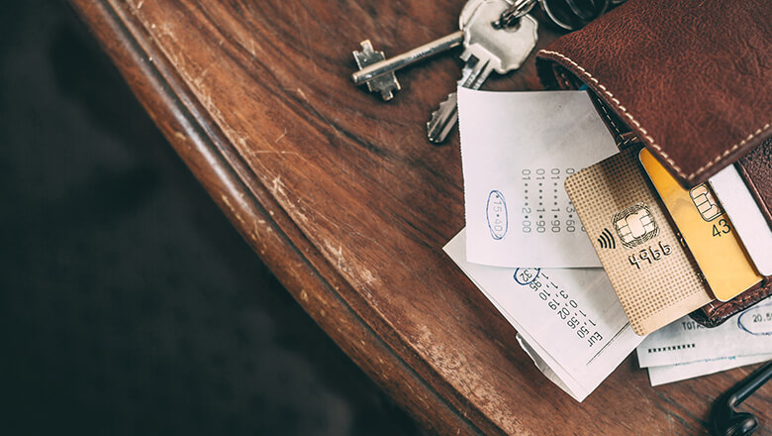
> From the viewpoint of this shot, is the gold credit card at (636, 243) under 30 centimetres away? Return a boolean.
True
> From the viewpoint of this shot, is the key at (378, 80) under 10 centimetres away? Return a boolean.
False
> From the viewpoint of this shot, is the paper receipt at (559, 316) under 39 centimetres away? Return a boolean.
True
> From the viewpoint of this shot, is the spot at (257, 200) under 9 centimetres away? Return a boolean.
False
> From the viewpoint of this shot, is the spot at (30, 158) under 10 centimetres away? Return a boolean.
False
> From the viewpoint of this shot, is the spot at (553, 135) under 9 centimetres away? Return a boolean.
False
